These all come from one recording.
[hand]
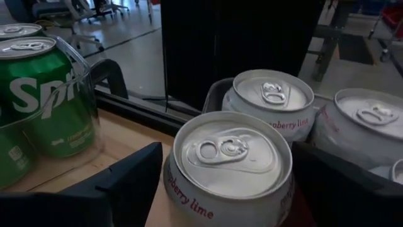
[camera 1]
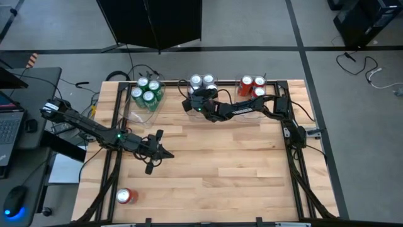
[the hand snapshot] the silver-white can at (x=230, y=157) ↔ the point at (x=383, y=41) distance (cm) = 389.9
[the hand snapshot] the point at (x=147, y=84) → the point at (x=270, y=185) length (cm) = 202.4
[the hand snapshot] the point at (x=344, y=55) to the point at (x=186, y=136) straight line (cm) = 321.0
